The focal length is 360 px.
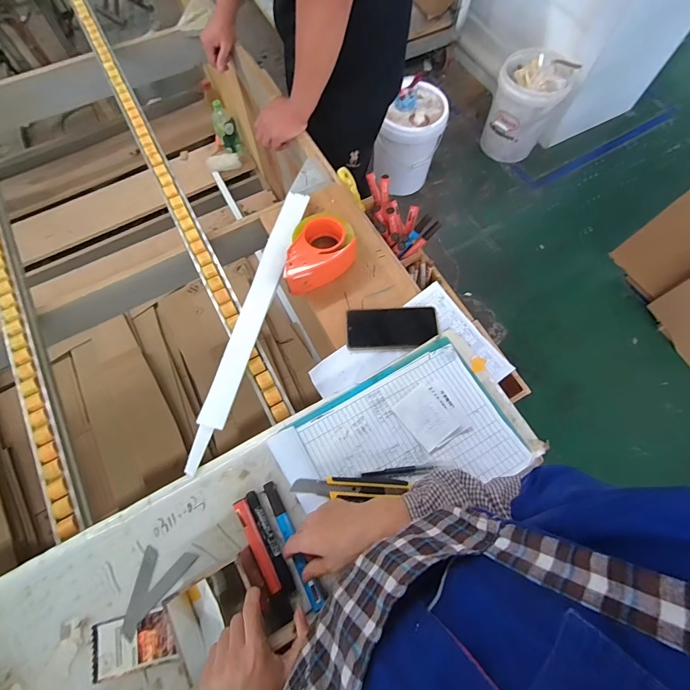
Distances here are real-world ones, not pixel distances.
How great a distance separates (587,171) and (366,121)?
4.740 feet

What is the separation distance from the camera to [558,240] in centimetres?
167.9

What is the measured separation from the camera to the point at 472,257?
166.6 cm

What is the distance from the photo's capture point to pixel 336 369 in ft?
2.087

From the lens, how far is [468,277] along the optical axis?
5.364 ft

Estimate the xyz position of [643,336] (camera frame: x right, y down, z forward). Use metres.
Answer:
(1.238, -0.036, 1.507)

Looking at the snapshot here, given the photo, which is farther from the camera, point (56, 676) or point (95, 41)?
point (95, 41)

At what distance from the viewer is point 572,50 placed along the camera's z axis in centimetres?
152.8

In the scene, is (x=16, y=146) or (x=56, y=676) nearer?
(x=56, y=676)

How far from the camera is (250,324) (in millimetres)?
627

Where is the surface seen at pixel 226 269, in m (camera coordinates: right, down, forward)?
(-0.424, -0.269, 1.302)

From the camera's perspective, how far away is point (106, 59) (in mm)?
832

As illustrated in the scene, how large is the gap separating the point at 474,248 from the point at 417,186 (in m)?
0.401

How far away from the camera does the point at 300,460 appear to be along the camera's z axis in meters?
0.525

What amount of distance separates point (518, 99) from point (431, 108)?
40.2 centimetres

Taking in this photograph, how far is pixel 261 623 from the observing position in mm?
383

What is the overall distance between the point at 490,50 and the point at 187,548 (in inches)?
94.03

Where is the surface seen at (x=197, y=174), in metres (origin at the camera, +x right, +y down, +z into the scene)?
(-0.591, -0.682, 1.453)

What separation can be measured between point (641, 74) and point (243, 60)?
1.795 meters

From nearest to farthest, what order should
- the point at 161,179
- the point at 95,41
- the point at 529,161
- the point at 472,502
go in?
the point at 472,502
the point at 161,179
the point at 95,41
the point at 529,161

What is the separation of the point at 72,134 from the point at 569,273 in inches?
91.68

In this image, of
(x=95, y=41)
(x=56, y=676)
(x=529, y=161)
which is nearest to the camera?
(x=56, y=676)
